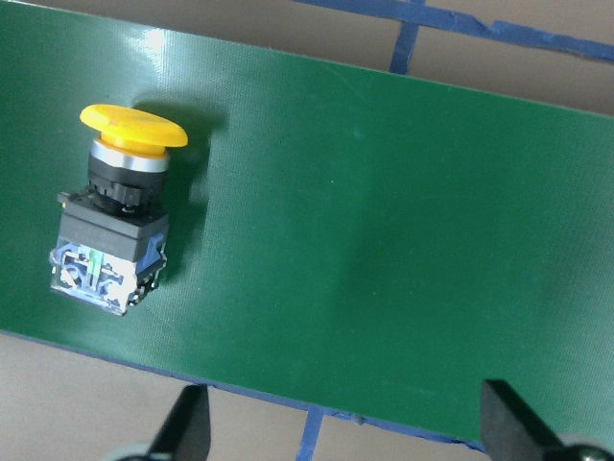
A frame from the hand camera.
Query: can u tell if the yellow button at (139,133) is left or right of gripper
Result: Left, as far as I can tell.
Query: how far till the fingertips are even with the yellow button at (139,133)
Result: Roughly 2.1 cm.
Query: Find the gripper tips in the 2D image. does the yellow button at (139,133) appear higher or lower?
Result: In the 2D image, the yellow button at (139,133) appears higher than the gripper tips.
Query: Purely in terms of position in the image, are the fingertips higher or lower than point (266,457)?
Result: In the image, the fingertips appear higher than point (266,457).
